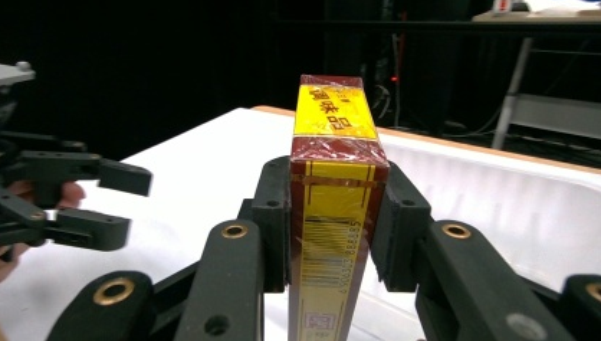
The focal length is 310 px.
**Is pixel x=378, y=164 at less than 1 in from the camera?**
No.

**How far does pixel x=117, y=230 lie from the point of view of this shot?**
7.7 in.

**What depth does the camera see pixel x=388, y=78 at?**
78.7 in.

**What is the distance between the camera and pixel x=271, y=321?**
9.8 in.

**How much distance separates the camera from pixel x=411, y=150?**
11.2 in.

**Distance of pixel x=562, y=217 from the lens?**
9.3 in.

